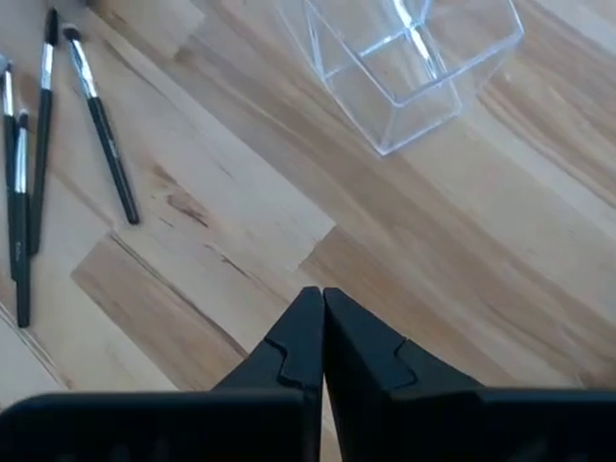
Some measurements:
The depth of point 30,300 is 248 mm.
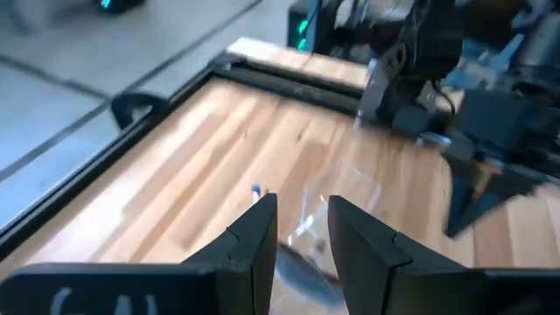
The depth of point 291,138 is 475 mm.
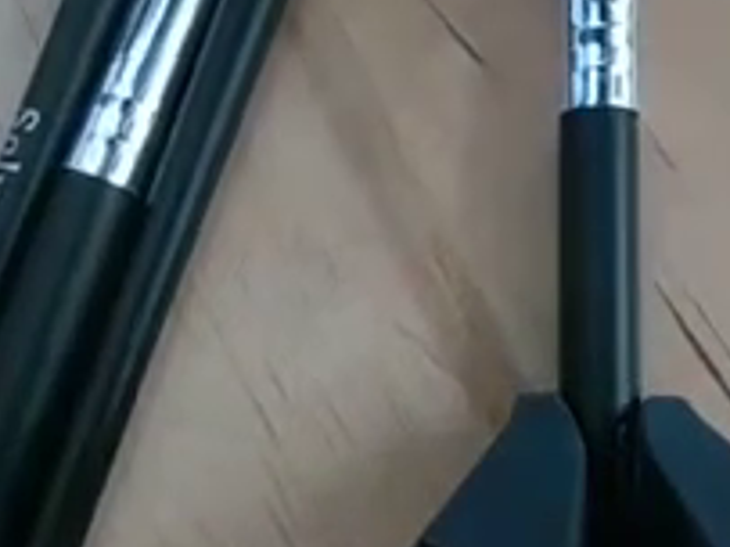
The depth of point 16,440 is 88 mm.
